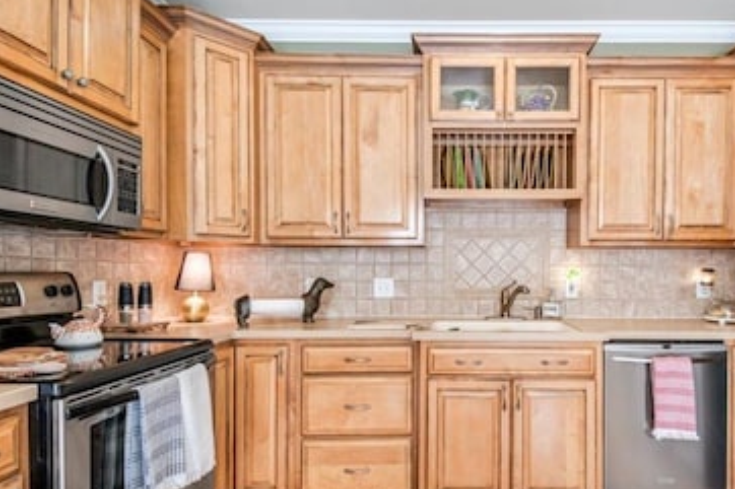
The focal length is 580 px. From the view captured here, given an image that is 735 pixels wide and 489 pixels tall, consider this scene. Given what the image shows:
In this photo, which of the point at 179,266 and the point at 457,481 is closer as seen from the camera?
the point at 457,481

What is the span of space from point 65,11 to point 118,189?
0.63 metres

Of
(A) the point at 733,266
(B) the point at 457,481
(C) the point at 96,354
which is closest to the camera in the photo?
(C) the point at 96,354

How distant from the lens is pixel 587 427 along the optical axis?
101 inches

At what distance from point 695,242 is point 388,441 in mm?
1947

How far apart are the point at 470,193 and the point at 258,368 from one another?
4.51 feet

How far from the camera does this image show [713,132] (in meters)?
2.92

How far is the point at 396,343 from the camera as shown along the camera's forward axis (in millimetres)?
2805

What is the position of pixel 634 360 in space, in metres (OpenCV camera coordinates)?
(1.28, 0.56, 2.59)

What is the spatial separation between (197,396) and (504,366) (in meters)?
1.34

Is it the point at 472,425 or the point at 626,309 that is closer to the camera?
the point at 472,425

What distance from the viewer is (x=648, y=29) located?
3.20 m

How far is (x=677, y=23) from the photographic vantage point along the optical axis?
3.16 metres

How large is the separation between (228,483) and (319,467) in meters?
0.42

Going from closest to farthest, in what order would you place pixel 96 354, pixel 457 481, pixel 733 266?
pixel 96 354 < pixel 457 481 < pixel 733 266

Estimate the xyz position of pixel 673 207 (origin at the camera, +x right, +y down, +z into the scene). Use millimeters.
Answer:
(1652, -198, 2928)

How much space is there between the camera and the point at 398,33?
3402 mm

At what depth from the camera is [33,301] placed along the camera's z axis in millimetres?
2294

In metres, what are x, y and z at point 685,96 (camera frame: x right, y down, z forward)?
(1.72, -0.80, 2.95)

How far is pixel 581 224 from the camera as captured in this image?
302 centimetres

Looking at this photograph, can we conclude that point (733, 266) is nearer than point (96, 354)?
No

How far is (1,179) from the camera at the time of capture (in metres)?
1.84

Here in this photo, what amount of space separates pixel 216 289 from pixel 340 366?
1029 millimetres
